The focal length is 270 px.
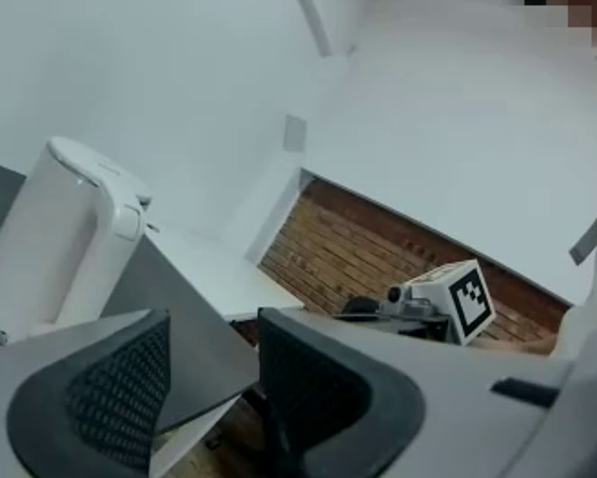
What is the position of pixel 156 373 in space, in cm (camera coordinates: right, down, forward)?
(-5.3, 5.8, 10.0)

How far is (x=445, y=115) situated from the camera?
1.37 meters

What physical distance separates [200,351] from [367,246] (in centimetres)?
119.4

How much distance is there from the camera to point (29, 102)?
1.470ft

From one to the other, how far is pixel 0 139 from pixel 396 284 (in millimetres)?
1757

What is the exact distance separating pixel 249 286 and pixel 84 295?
3.184ft

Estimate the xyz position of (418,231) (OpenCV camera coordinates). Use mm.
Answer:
(634, -24, 1488)

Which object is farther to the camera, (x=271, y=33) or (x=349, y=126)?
(x=349, y=126)

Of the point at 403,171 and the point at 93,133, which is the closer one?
the point at 93,133

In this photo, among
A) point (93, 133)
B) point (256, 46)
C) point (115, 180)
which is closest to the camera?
point (115, 180)

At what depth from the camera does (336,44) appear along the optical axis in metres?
1.40

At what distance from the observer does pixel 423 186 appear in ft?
4.52

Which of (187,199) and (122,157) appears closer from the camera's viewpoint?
(122,157)

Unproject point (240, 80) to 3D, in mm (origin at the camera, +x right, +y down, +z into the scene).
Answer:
(-225, -684, 1043)

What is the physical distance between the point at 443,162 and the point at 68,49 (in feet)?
5.38

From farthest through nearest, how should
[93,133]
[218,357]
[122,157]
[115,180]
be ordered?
[122,157], [93,133], [218,357], [115,180]

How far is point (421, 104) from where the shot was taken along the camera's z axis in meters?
1.41

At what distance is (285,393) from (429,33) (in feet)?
6.69

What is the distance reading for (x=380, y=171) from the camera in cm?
144.9

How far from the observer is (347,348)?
9.0 cm

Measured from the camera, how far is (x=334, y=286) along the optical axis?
5.187ft

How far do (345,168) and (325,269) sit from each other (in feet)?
1.88

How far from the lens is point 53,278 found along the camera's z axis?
18.1cm
